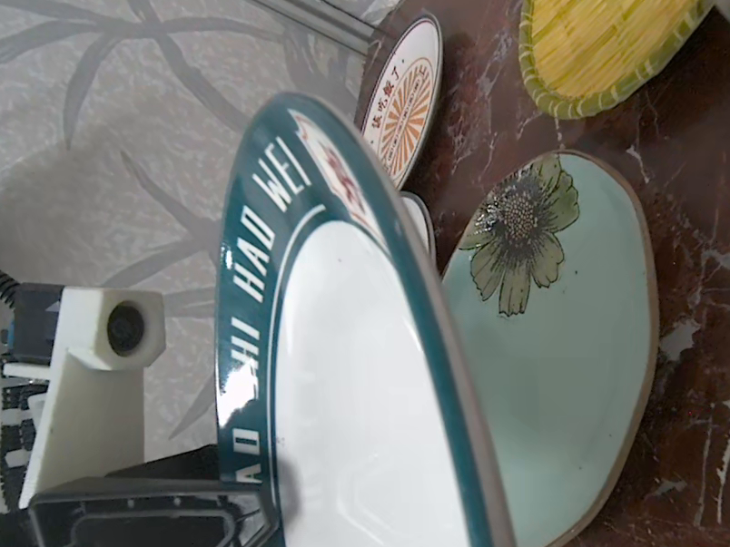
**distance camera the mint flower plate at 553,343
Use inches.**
11.8in

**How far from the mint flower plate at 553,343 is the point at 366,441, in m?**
0.162m

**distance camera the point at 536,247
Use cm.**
33.5cm

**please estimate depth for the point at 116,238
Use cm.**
77.2cm

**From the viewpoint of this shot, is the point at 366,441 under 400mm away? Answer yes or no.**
Yes

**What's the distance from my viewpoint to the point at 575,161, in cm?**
29.4cm

